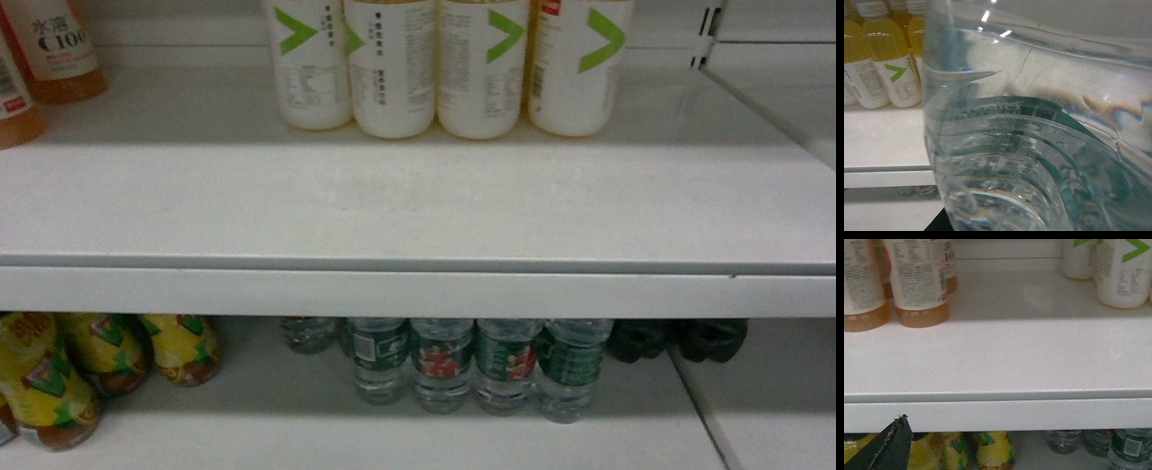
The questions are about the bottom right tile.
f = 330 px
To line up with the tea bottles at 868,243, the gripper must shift left.
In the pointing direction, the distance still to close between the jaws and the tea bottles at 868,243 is 28.7 cm.
